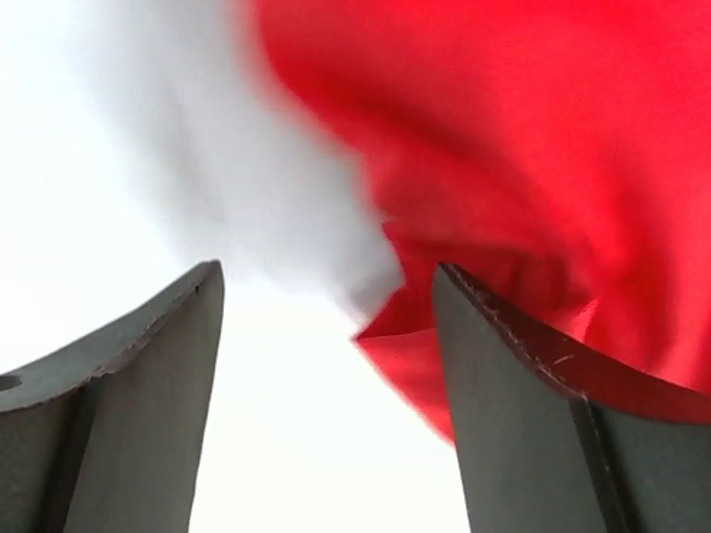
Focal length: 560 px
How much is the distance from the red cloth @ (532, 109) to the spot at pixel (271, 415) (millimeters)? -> Straight line: 124 mm.
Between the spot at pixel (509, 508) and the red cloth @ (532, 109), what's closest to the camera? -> I'd say the spot at pixel (509, 508).
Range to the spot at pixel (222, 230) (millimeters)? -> Its depth is about 158 mm.
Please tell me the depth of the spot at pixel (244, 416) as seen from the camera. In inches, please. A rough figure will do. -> The camera is 7 in from the spot at pixel (244, 416).
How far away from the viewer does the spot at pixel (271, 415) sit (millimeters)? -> Looks like 185 mm.
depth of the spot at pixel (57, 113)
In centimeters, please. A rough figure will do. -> 15 cm.
